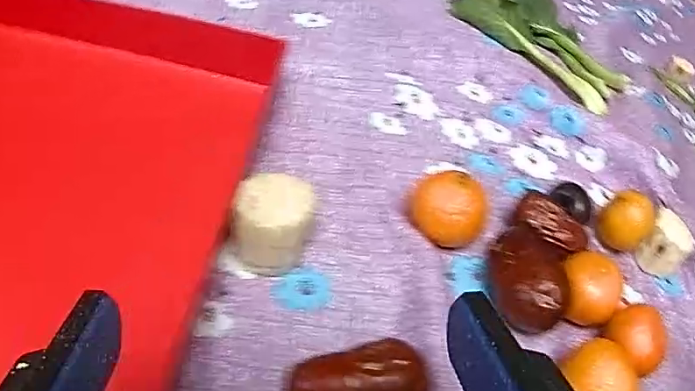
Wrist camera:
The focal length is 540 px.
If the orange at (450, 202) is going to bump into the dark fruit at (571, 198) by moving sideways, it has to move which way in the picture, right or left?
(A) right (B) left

(A)

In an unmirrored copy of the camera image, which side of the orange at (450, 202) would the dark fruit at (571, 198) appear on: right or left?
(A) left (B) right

(B)

